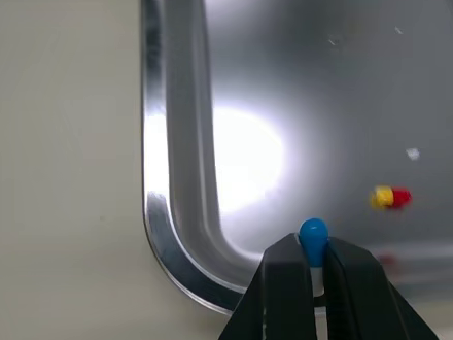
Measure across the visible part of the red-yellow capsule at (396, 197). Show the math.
Real span ≈ 1.9 cm
Edges: (371, 197), (411, 197)
Span in pixels = 411 - 371 = 40 px
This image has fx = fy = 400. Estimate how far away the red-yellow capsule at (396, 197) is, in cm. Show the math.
Depth = focal length * real span / span in pixels = 400 * 1.9 / 40 = 19.0 cm
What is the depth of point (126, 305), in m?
0.164
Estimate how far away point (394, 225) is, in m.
0.194
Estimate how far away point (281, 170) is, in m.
0.195
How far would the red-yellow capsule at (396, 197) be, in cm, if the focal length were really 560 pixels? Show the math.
Depth = focal length * real span / span in pixels = 560 * 1.9 / 40 = 26.6 cm
